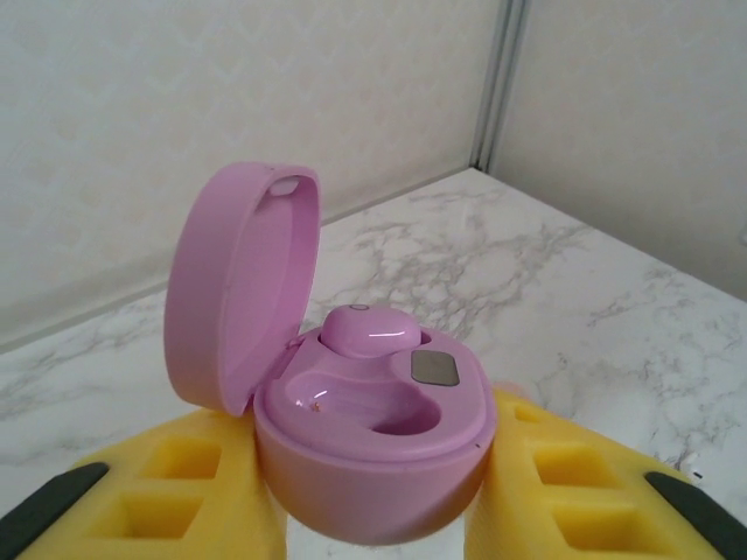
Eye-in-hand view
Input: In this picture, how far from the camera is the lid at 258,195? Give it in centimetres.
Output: 6.3 cm.
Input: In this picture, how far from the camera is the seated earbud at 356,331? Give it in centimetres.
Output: 9.1 cm.
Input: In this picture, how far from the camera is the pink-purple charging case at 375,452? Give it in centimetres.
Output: 6.0 cm.
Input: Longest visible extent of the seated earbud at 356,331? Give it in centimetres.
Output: 2.1 cm.
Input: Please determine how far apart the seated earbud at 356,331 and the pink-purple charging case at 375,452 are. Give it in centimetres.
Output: 3.3 cm.
